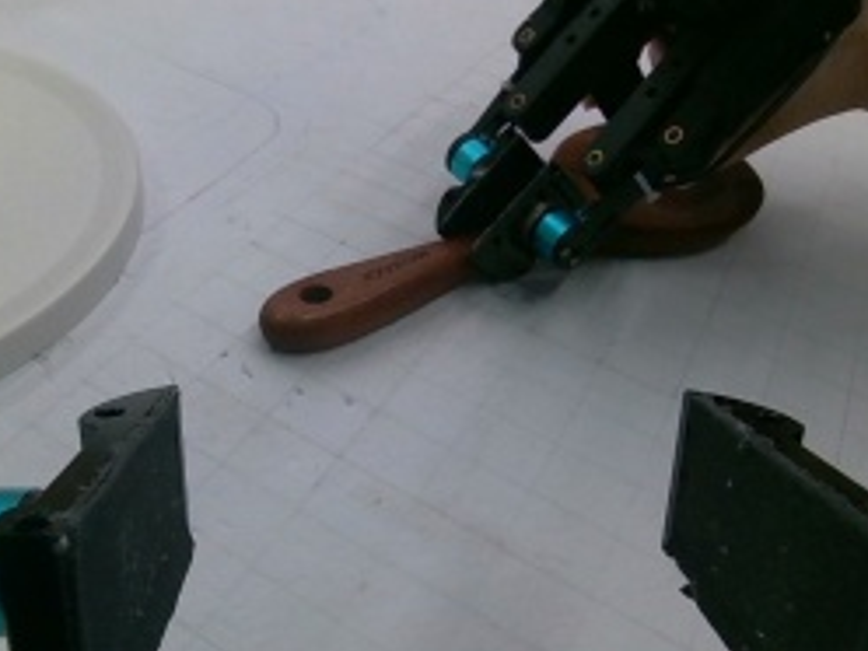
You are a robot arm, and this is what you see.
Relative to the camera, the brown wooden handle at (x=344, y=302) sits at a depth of 22.2 cm.
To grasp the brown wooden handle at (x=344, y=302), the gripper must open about 2.1 cm.
